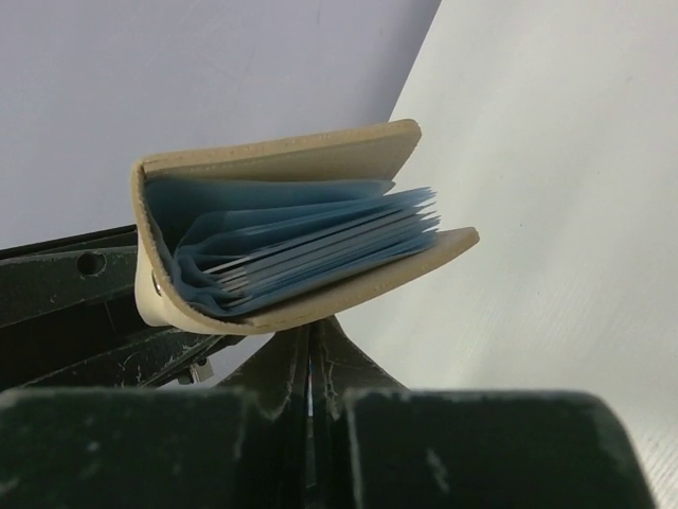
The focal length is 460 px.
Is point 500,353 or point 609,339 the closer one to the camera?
point 609,339

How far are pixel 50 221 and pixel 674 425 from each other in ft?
2.070

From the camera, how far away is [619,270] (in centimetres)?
36.6

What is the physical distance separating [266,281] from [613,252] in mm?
364

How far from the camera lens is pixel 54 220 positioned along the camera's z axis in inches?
21.04

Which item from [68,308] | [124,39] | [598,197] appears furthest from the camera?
[124,39]

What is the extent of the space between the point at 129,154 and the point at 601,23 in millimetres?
521

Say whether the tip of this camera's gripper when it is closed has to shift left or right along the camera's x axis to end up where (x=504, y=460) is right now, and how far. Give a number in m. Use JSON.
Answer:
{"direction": "right", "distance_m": 0.021}

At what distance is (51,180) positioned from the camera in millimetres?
519

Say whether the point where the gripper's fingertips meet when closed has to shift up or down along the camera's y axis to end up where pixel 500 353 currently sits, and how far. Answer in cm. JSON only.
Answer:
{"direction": "down", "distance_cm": 7.4}

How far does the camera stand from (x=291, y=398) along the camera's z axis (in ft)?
0.235

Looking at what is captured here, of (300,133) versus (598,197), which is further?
(300,133)

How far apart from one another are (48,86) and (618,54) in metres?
0.570

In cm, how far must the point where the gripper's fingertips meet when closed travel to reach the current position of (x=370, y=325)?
43.9

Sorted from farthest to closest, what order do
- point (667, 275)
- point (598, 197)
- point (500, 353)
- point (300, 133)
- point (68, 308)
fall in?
point (300, 133), point (500, 353), point (598, 197), point (667, 275), point (68, 308)

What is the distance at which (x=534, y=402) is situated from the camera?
0.035m

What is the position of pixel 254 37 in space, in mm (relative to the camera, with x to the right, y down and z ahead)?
(-107, -274, 572)

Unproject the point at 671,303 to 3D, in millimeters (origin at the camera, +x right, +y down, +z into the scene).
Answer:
(234, 35, 333)

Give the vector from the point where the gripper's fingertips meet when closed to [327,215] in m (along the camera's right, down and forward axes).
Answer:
(0.007, -0.026, -0.049)

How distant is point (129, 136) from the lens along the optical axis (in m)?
0.543

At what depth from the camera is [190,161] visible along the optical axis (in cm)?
8.4

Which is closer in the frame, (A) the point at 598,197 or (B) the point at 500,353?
(A) the point at 598,197

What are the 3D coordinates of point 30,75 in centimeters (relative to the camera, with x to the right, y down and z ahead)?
(-33.4, -19.3, 47.5)

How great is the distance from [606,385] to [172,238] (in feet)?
1.190

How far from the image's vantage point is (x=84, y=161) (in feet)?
1.734

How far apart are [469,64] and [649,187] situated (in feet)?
0.898

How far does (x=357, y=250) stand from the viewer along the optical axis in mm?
102
